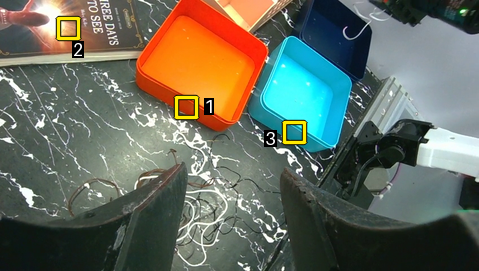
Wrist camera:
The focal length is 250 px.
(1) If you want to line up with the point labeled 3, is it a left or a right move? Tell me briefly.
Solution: Right, I think.
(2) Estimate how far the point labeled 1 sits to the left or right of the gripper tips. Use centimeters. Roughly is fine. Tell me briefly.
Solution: 8 cm left, roughly.
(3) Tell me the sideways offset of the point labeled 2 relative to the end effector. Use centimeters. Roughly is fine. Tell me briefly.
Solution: About 26 cm left.
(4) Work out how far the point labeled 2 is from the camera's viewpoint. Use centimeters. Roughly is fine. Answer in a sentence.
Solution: That's 38 cm.
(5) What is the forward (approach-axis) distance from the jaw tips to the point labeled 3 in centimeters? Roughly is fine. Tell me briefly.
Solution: Close to 23 cm.
